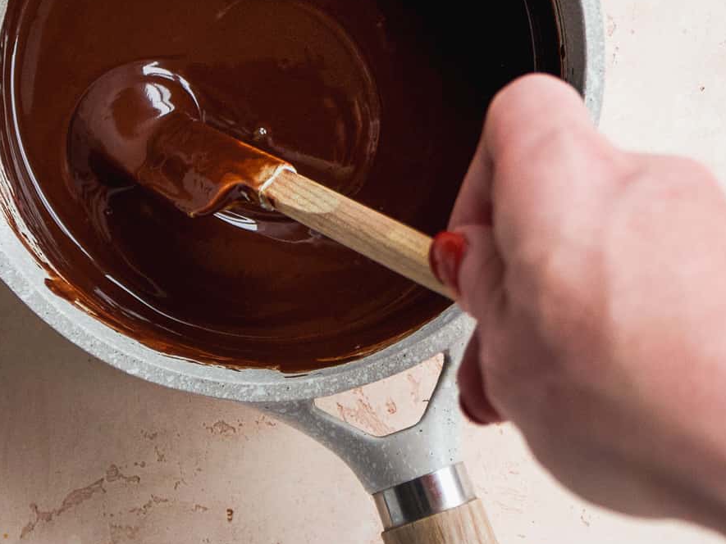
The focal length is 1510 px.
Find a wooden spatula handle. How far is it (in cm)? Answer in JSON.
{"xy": [354, 226], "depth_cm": 35.0}
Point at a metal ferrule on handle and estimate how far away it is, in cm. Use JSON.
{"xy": [424, 496], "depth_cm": 37.8}
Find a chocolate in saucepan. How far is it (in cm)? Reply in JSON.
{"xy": [273, 56], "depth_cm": 43.1}
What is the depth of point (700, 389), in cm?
25.7
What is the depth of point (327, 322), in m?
0.436
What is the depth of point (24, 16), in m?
0.430
